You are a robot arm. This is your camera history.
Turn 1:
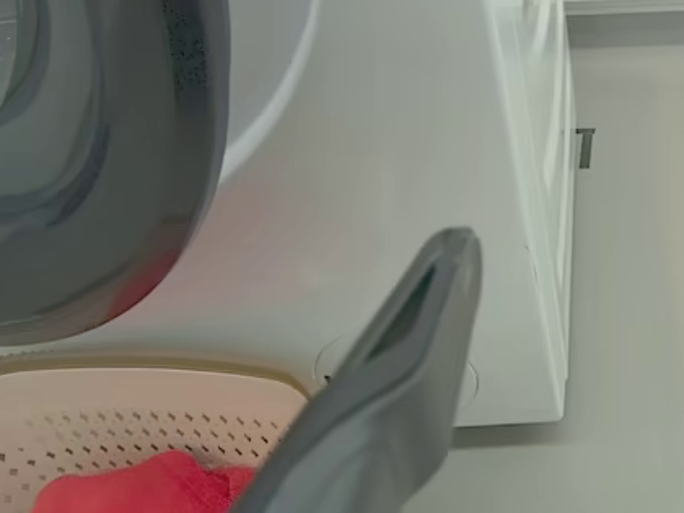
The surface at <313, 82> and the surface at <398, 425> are 13.2 in apart.
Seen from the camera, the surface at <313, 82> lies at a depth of 15.8 in.
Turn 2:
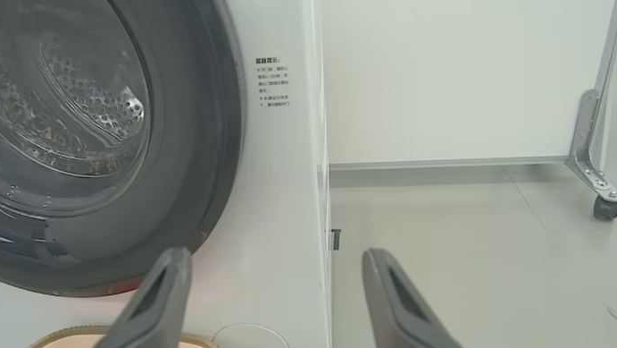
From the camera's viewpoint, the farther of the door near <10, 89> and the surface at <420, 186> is the surface at <420, 186>.
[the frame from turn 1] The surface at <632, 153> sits 31.9 in from the camera.
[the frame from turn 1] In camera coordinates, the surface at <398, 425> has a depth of 3.2 in.
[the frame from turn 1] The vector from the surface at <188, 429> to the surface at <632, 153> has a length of 19.9 in.
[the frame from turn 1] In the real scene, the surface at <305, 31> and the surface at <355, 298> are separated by 6.7 in, point to point.
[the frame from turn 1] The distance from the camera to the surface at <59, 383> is 22.5 in.
